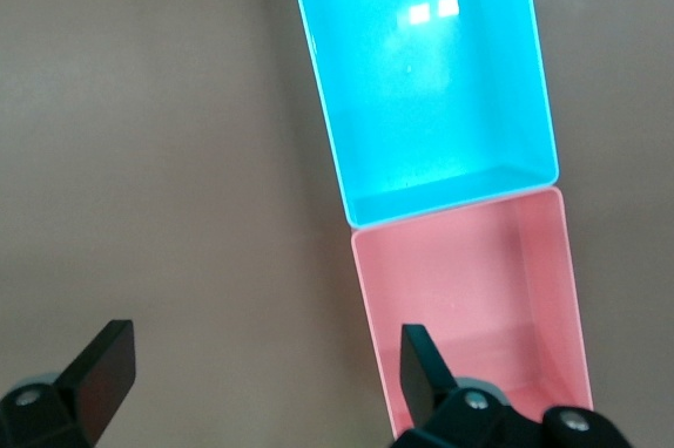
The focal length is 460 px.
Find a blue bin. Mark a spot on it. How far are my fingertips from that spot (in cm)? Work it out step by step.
Where the fingertips would meet: pixel (271, 333), depth ≈ 16.4 cm
Blue bin: pixel (417, 1), depth ≈ 57.3 cm
Ahead = object depth − fingertip depth = 57.3 − 16.4 = 40.9 cm
Right of the fingertips ≈ 15.8 cm
Down from the fingertips ≈ -27.1 cm
Distance = √(ahead² + right² + down²) = √(40.9² + 15.8² + (-27.1)²) = 51.5 cm
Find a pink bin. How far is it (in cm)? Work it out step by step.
Position in the image: (479, 272)
Edge pixels: (374, 341), (576, 297)
Size in the image = √((576 − 374)² + (341 − 297)²) = 207 px
Real size ≈ 26.0 cm
Depth = focal length × real size ÷ size in the image = 460 × 26.0 ÷ 207 = 57.8 cm
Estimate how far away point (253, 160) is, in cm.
59.5
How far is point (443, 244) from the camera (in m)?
0.61
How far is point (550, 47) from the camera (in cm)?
57.9
